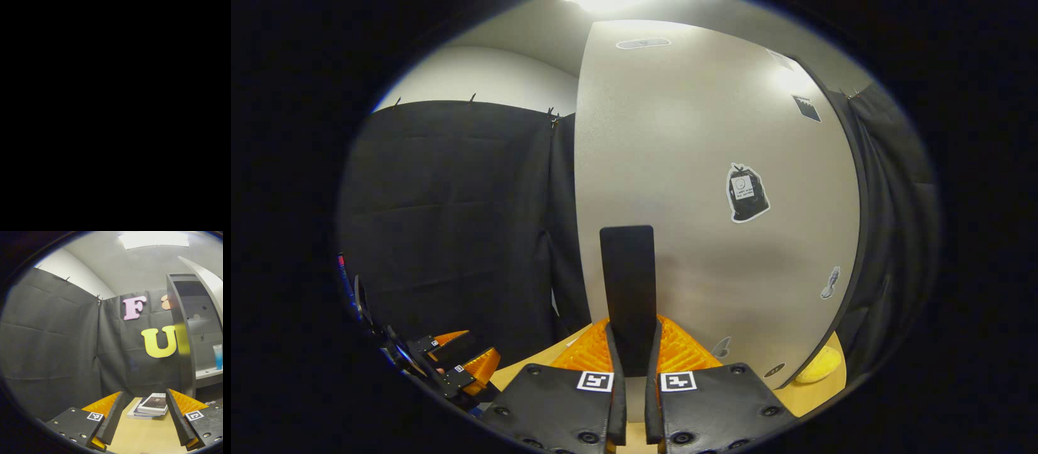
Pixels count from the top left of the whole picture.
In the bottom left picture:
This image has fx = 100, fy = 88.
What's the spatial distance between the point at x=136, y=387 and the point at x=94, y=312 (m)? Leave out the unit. 1.114
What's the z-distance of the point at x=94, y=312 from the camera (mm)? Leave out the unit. 1231
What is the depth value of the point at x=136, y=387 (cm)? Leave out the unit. 91.1
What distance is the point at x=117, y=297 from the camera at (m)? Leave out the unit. 1.272
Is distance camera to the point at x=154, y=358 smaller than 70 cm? nope
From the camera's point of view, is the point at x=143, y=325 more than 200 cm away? nope
